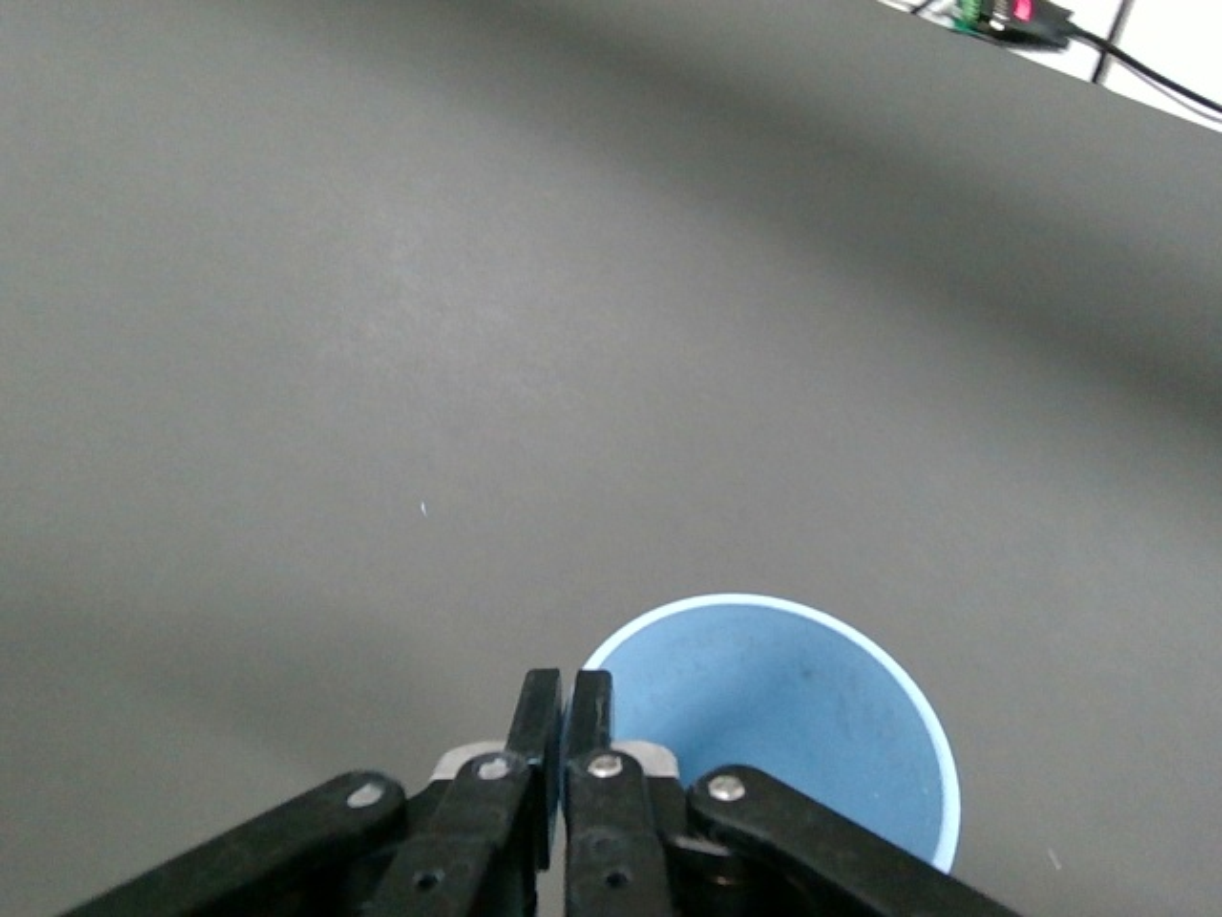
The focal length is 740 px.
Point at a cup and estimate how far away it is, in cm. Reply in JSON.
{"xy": [760, 682], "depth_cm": 20.1}
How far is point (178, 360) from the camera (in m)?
0.509
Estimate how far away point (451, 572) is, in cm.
48.4
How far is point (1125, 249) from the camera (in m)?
0.508
